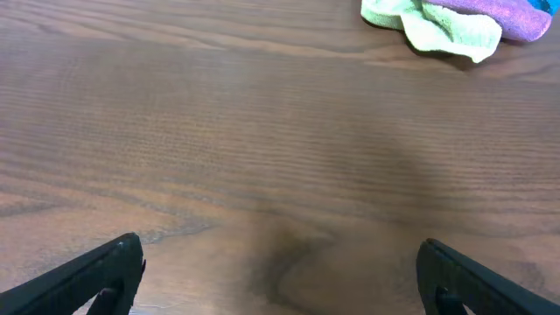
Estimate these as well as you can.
I'd like the distance from the camera to the spot at pixel <23, 252>. [millimetres] Use a full sentence.
The depth of the spot at pixel <23, 252> is 182mm.
Compute the depth difference, the spot at pixel <126, 78> minus the spot at pixel <93, 276>. [millimetres] Use a full sentence.
Taking the spot at pixel <93, 276> as the reference, the spot at pixel <126, 78> is farther away by 192mm.
The spot at pixel <354, 185> or the spot at pixel <78, 103>, farther from camera? Use a full sentence.
Between the spot at pixel <354, 185> and the spot at pixel <78, 103>, the greater distance from the camera belongs to the spot at pixel <78, 103>.
Guess how far the spot at pixel <396, 145> is from the lens. [millimetres] Use a full sentence.
The spot at pixel <396, 145> appears at a camera distance of 231mm.
Depth reading at the spot at pixel <101, 126> (millimetres)? Use a full sentence.
The distance between the lens and the spot at pixel <101, 126> is 235mm.
